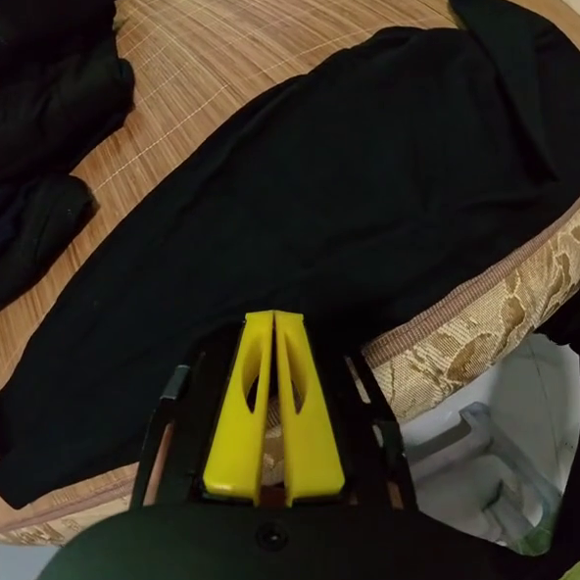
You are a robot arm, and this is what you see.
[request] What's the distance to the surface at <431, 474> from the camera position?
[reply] 516 mm
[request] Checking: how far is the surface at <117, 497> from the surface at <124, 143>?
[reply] 336 mm
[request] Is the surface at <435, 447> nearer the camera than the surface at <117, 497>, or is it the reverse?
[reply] the surface at <117, 497>
